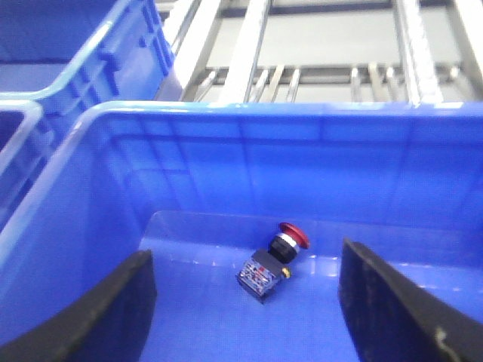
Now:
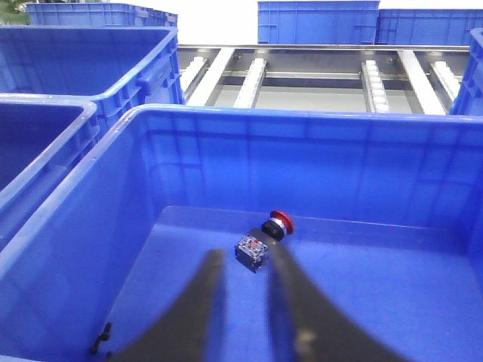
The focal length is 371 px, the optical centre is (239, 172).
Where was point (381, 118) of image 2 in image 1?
[429, 115]
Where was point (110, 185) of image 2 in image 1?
[64, 230]
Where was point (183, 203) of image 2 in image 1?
[174, 208]
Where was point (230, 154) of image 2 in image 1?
[223, 160]
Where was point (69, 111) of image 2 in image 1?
[7, 117]
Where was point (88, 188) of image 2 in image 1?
[27, 253]
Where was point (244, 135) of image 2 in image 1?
[238, 138]
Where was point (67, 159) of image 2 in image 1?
[7, 196]
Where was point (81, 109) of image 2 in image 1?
[22, 115]
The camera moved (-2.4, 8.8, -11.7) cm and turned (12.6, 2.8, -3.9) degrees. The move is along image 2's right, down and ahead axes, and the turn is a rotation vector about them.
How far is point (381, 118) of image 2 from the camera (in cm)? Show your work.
Same point in image 1: (429, 115)
Lens distortion: small
Without the rotation = (429, 115) rotated by (-12.6, -2.8, 3.9) degrees = (406, 209)
Shift in y = 209 − 118 = 91 px
Pixels from centre = 209 − 172 = 37 px
Depth = (focal length × move down − pixels from centre × move ahead) ÷ shift = (371 × 8.8 − 37 × (-11.7)) ÷ 91 = (3264.8 − (-432.9)) ÷ 91 = 3697.7 ÷ 91 = 40.6 cm
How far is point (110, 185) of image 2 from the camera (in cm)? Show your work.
Same point in image 1: (64, 230)
Lens distortion: small
Without the rotation = (64, 230) rotated by (-12.6, -2.8, 3.9) degrees = (23, 307)
Shift in y = 307 − 185 = 122 px
Pixels from centre = 307 − 172 = 135 px
Depth = (focal length × move down − pixels from centre × move ahead) ÷ shift = (371 × 8.8 − 135 × (-11.7)) ÷ 122 = (3264.8 − (-1579.5)) ÷ 122 = 4844.3 ÷ 122 = 39.7 cm
